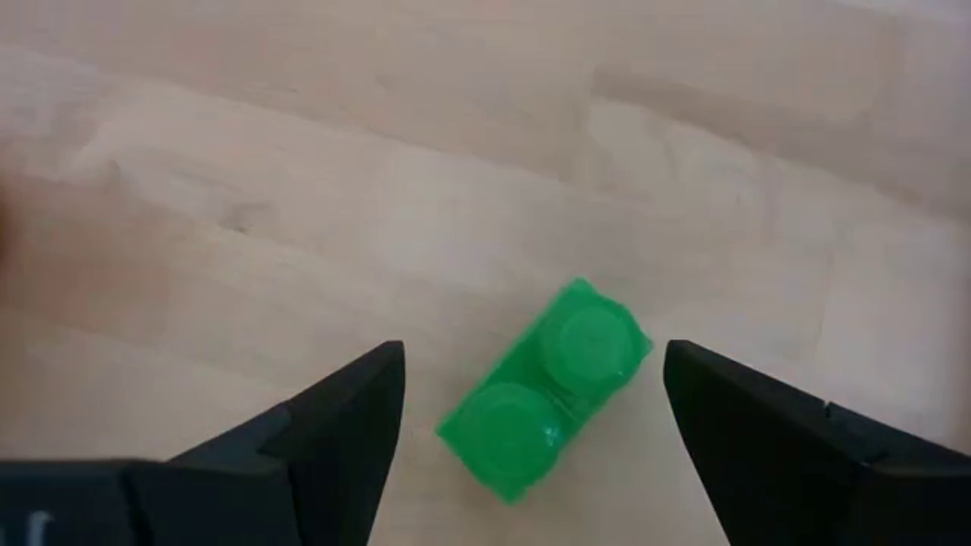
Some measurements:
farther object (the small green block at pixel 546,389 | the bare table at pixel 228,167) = the bare table
